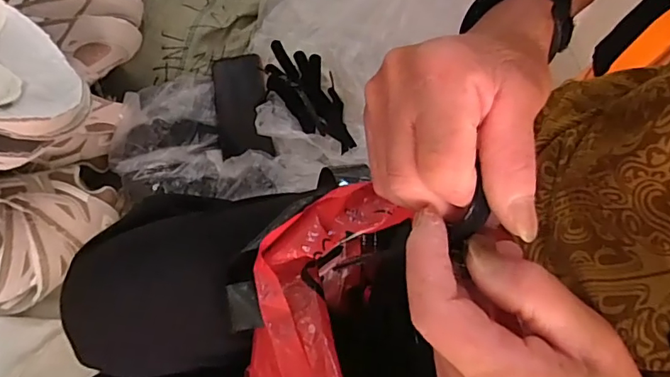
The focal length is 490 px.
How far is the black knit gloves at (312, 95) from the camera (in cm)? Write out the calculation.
Edge pixels: (278, 41), (342, 154)
Real size ≈ 18.3 cm
Size in pixels = √((342 − 278)² + (154 − 41)²) = 130 px
Depth = focal length × real size ÷ size in pixels = 490 × 18.3 ÷ 130 = 69.0 cm
